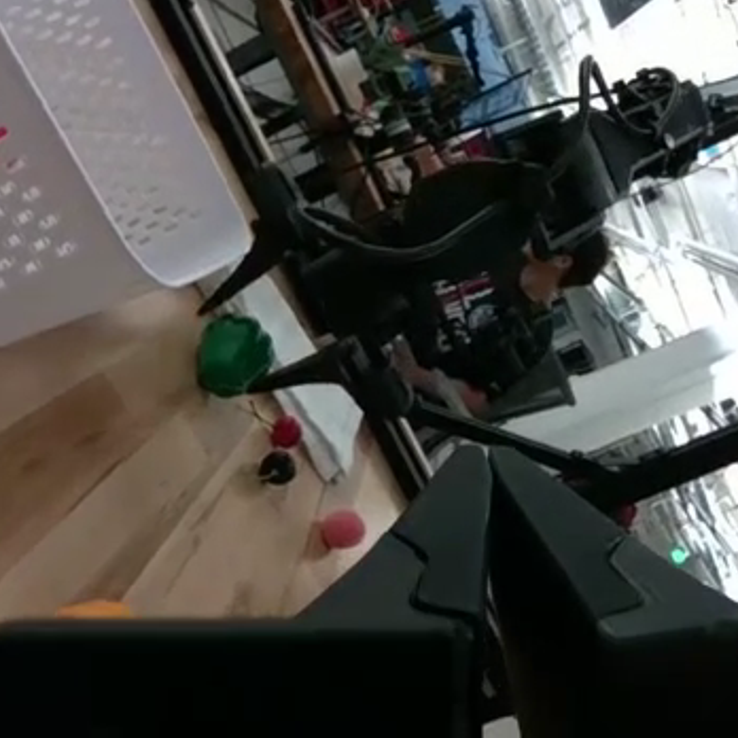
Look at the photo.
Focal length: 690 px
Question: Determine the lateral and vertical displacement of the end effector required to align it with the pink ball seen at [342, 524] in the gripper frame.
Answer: left 0.083m and down 0.242m

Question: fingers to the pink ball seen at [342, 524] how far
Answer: around 0.439m

